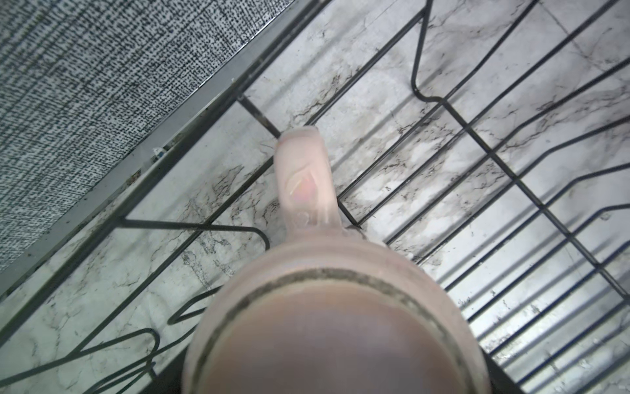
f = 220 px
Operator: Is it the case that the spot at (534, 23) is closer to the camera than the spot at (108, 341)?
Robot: yes
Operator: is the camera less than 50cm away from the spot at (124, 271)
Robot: yes
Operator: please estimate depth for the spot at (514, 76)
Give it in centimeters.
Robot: 16.6cm
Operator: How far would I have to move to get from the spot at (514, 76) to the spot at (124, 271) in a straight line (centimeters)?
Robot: 38.4cm
